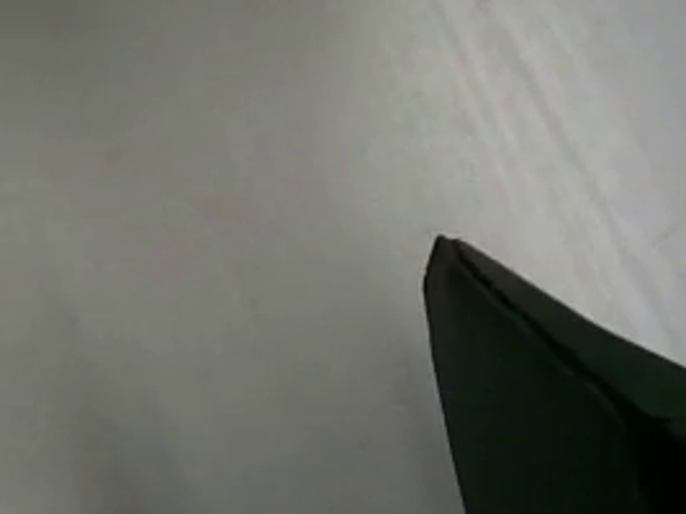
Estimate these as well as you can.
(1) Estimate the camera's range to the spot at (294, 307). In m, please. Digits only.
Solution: 0.288
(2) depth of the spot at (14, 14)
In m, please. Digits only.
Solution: 0.302
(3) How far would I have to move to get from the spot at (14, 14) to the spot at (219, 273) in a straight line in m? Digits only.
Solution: 0.106
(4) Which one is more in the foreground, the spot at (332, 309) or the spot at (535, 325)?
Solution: spot at (535, 325)
